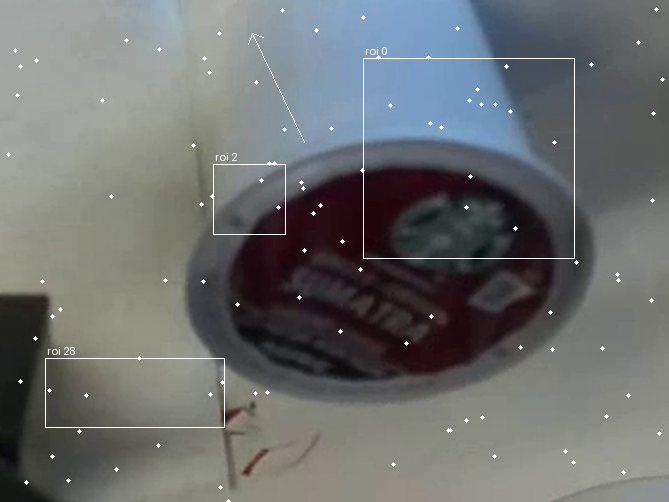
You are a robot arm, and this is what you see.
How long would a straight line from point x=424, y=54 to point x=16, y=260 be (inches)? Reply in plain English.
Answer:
3.6 in or so.
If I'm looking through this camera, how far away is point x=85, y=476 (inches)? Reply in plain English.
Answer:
10.5 in or so.
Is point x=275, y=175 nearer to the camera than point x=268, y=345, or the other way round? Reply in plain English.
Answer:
It looks like point x=275, y=175 is nearer.
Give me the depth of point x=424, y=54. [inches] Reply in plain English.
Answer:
Point x=424, y=54 sits about 6.1 in away.
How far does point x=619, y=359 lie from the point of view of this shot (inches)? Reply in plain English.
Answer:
It's about 10.0 in away.
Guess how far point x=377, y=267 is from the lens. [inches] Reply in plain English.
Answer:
I'd estimate 6.1 in.
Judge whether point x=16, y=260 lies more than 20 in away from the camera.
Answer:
No
